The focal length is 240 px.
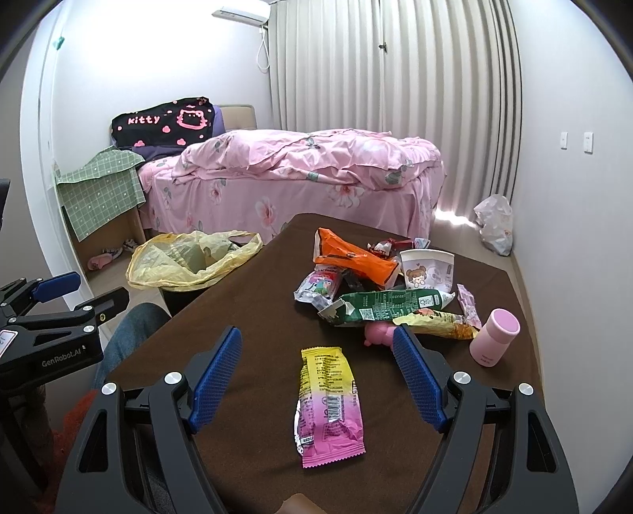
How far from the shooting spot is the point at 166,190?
120.4cm

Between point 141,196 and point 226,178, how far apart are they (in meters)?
0.932

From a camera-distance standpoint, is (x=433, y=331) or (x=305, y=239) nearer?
(x=433, y=331)

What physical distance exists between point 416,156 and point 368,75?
73.33 inches

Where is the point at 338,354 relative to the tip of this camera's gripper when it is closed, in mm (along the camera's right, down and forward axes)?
(23, 59, 123)

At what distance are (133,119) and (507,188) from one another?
324.5 cm

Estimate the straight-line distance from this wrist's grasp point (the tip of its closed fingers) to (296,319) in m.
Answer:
0.197

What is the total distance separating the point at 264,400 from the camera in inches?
8.63

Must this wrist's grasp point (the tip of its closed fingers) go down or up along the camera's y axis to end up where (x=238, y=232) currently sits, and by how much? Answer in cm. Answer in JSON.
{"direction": "up", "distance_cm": 10.9}

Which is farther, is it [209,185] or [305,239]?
[209,185]

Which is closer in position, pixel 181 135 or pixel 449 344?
pixel 449 344

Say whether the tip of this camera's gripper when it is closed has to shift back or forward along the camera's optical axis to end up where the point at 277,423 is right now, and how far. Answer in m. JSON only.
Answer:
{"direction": "forward", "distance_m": 0.069}

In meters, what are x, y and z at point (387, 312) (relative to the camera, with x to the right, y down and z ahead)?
(0.084, 0.054, 0.278)

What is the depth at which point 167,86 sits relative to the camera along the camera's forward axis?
1.427m

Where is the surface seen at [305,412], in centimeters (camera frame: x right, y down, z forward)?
(-1.0, 13.5, 19.7)

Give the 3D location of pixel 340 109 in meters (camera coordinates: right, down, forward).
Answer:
(0.245, -1.634, 2.180)

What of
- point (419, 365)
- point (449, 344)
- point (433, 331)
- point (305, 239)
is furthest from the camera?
point (305, 239)

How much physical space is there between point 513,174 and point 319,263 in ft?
7.424

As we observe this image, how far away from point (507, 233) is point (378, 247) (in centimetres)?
167.0

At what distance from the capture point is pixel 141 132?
1338 mm

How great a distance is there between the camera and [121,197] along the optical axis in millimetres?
1214

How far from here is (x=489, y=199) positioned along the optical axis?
1537 mm

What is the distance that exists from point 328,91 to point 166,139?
1690mm

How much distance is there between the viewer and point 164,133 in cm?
150.6

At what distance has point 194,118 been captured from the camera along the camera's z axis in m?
1.710

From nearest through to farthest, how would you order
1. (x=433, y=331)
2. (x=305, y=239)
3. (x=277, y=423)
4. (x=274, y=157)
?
(x=277, y=423)
(x=433, y=331)
(x=305, y=239)
(x=274, y=157)

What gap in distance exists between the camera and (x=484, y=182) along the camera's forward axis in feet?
5.826
